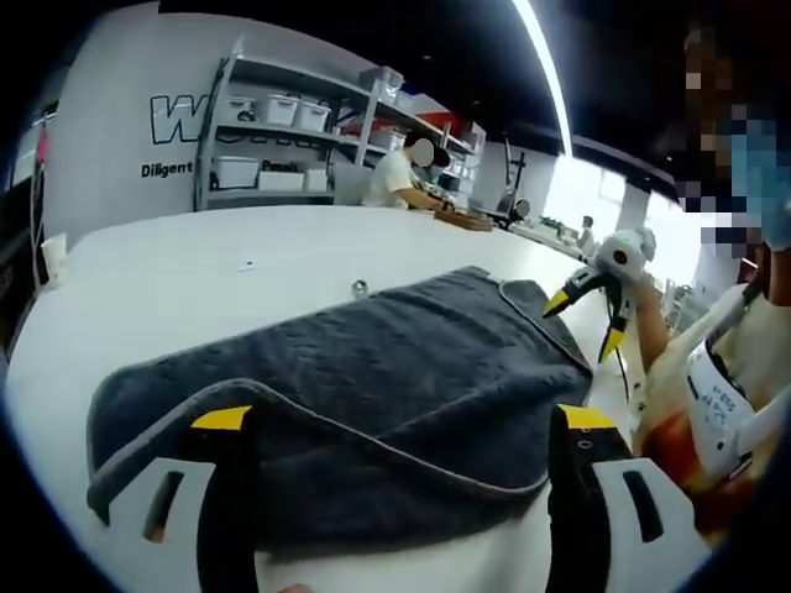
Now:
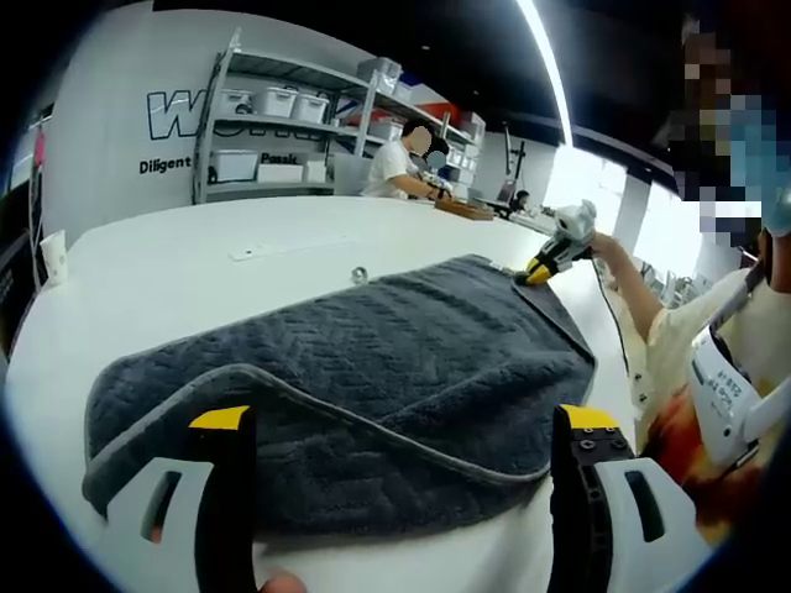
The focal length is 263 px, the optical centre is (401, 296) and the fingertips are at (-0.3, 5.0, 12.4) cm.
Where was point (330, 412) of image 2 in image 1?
[330, 427]
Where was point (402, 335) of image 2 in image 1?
[401, 350]
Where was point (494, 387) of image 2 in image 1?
[492, 403]
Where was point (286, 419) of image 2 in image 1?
[287, 434]
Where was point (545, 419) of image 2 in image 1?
[541, 433]
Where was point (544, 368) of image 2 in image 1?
[542, 383]
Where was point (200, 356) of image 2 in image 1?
[202, 369]
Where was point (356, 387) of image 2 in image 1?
[356, 402]
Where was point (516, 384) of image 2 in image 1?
[513, 400]
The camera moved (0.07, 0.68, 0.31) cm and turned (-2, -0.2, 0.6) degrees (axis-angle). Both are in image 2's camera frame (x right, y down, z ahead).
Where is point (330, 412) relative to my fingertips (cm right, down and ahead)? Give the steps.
Match in image 1: (330, 427)
Lens distortion: too large to triangulate
Estimated depth ~ 15.4 cm
Right of the camera ~ -4.6 cm
Down from the camera ~ 7.5 cm
Offset = (right, down, depth) - fingertips = (-4.6, 7.5, 15.4) - (-0.3, 5.0, 12.4) = (-4.3, 2.5, 3.0) cm
Between the fingers? no
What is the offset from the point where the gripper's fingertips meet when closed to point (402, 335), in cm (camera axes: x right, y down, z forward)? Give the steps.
Match in image 1: (401, 350)
Lens distortion: small
With the camera's turn undone = (401, 350) rotated by (2, 0.2, -0.6) degrees = (402, 340)
Disparity in y = 340 - 335 = 5 px, too small to triangulate
Estimated depth ~ 25.9 cm
Right of the camera = (x - centre x) * depth / focal length = (402 - 401) * 25.9 / 263 = 0.1 cm
Down from the camera = (y - centre y) * depth / focal length = (335 - 296) * 25.9 / 263 = 3.8 cm
Offset = (right, down, depth) - fingertips = (0.1, 3.8, 25.9) - (-0.3, 5.0, 12.4) = (0.4, -1.2, 13.5) cm
Between the fingers? no
